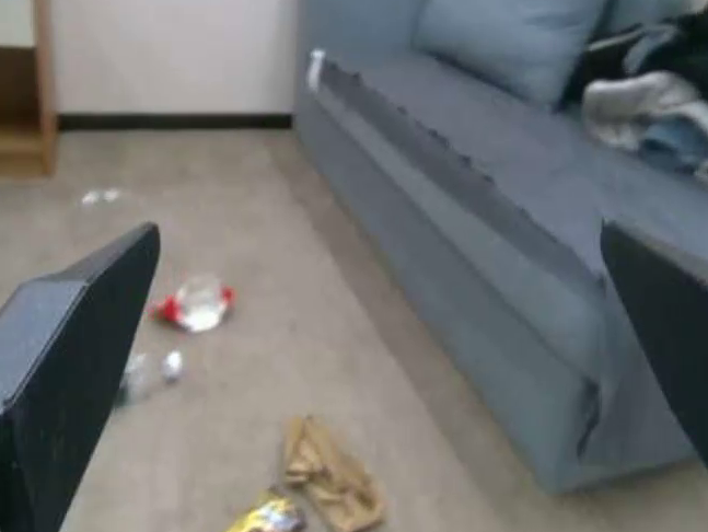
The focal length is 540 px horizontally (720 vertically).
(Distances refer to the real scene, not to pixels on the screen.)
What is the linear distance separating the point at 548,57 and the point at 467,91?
0.724 ft

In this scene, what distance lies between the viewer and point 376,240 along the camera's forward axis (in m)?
1.38

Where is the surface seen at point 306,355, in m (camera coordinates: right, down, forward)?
(-0.093, 0.130, 1.053)

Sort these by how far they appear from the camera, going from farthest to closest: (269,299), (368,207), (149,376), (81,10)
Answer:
(81,10) → (368,207) → (269,299) → (149,376)

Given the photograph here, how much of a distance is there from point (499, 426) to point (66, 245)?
1.00 meters

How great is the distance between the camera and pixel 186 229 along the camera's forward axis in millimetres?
1359

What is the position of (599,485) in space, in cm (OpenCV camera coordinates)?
(40.3, 27.0, 90.8)

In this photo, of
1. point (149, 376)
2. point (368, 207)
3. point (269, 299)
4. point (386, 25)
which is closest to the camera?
point (149, 376)

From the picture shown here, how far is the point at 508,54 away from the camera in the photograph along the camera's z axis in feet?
4.89

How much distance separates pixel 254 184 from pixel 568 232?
1047mm

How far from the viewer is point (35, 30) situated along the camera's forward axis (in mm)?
1337

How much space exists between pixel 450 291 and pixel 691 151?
0.58m

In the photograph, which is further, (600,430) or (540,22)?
(540,22)

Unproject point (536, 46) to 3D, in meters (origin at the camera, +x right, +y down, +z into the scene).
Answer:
(0.491, -0.444, 1.436)

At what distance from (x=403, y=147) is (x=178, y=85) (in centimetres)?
101.8

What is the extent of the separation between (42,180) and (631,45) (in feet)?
5.19

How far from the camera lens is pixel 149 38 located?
68.99 inches

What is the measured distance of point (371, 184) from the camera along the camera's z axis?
136.8 cm

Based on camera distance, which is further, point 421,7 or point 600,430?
point 421,7

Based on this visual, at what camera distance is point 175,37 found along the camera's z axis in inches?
70.23

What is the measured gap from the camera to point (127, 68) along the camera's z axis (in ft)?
5.76

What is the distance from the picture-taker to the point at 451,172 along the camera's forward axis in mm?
1031

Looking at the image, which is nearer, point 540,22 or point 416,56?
point 540,22
